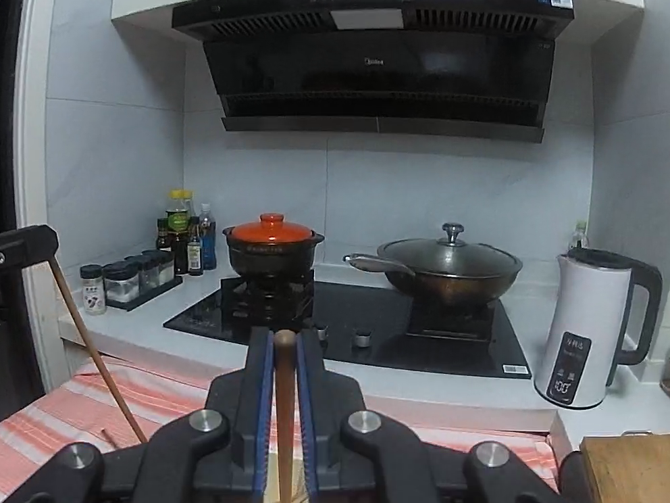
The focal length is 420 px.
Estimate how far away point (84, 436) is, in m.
0.542
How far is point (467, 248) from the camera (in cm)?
82.0
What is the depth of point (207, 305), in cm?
97.5
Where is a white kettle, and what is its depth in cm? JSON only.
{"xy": [587, 335], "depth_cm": 49.0}
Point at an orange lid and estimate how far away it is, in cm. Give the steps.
Location: (272, 228)
Opposite edges: (232, 228), (310, 228)
Size in pixels = 310 - 232 = 78 px
True size: about 18.4 cm
Depth = focal length * true size / size in pixels = 420 * 18.4 / 78 = 99.1 cm
